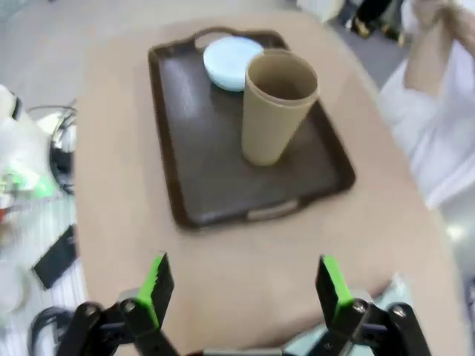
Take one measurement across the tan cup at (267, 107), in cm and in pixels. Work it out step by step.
Real size ≈ 7.7 cm
Opposite edges: (243, 106), (309, 109)
Size in pixels = √((309 - 243)² + (109 - 106)²) = 66 px
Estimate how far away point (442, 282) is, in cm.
36.2
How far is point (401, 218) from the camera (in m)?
0.403
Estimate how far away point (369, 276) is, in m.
0.362
